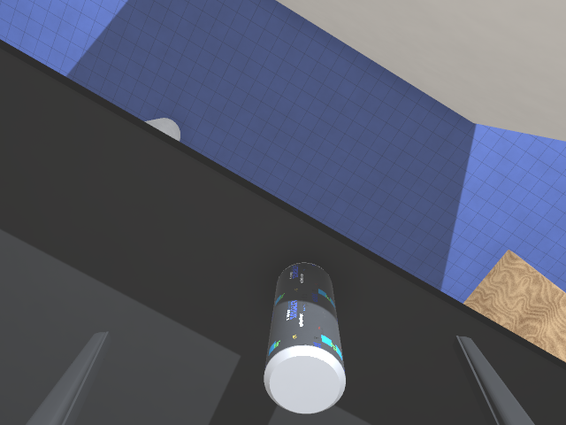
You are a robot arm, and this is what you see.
distance camera the surface at (156, 282)
Report lengths in inches. A rough figure will do.
15
Seen from the camera, which is farther off, the can at (304, 343) or the surface at (130, 65)?
surface at (130, 65)
Estimate the camera's range to the surface at (525, 172). Report lengths in inches. A rough figure will do.
44
Does the surface at (427, 206) appear deeper in the image than the surface at (49, 230)? Reply YES or NO.
YES
Along the viewing direction, how far away is the surface at (22, 374) in inches? A rough figure will do.
17
How far from the camera would you say the surface at (424, 220) is in inches? A rough figure will do.
46
